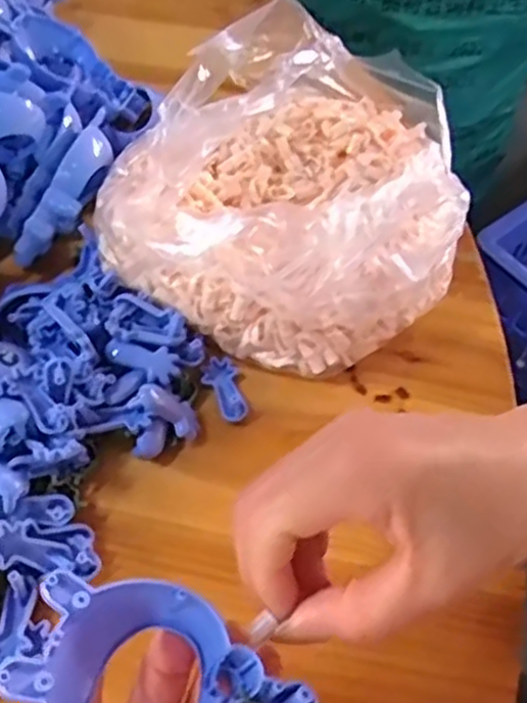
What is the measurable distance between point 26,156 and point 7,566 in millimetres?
256

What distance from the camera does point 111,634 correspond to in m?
0.24

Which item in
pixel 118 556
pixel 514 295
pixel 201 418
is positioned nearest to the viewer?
pixel 118 556

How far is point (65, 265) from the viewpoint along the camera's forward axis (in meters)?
0.44

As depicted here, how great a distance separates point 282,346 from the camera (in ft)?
1.25

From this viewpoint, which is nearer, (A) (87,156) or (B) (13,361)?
(B) (13,361)

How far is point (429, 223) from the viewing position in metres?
0.39

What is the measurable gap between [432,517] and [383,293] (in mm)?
173

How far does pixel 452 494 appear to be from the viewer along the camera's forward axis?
9.14 inches

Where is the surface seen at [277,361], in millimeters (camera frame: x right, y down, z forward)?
(7, 5, 384)

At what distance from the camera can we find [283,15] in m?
0.42

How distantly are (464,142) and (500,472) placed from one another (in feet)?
2.97

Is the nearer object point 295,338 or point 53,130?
point 295,338

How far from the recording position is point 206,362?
39.1 cm

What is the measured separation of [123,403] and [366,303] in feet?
0.43

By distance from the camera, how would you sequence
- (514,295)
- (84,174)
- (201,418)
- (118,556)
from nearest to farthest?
(118,556) → (201,418) → (84,174) → (514,295)

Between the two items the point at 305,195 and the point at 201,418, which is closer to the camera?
the point at 201,418

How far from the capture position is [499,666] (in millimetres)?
315

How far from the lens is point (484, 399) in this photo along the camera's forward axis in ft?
1.28

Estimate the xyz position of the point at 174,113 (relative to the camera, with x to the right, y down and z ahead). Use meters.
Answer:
(-0.047, -0.124, 0.379)

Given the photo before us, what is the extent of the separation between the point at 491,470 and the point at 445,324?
185mm

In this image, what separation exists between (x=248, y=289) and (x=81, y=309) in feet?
0.29

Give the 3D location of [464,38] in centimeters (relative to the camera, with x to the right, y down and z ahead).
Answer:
(24.8, -38.9, 91.7)
